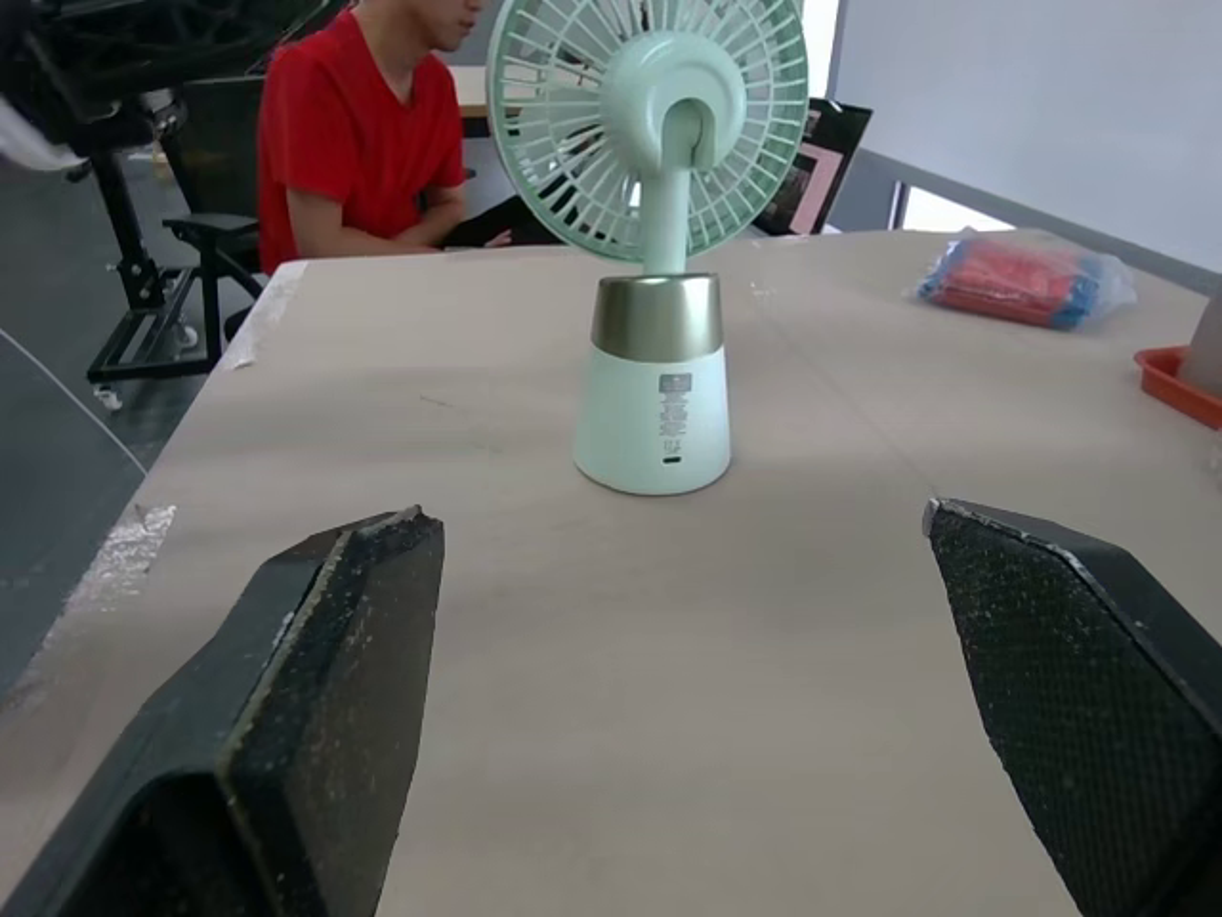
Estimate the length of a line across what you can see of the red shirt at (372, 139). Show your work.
Actual span ≈ 32.2 cm
Edges: (259, 143), (461, 137)
Apparent span = √((461 − 259)² + (143 − 137)²) = 202 px
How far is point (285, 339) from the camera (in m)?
0.531
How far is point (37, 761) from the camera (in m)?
0.234
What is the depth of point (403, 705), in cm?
8.2
